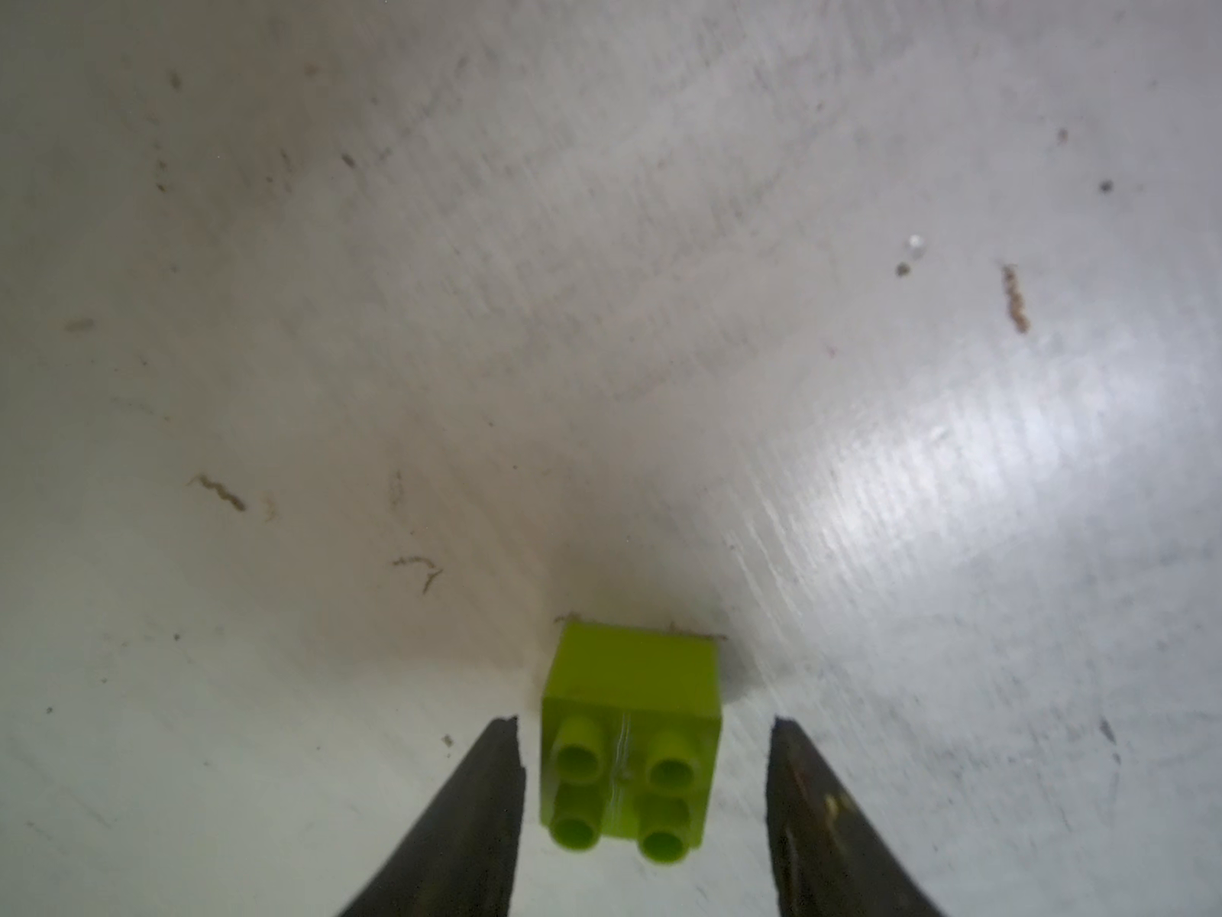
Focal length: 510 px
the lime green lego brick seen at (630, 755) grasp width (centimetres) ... 3.1
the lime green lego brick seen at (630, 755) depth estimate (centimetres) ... 8.8
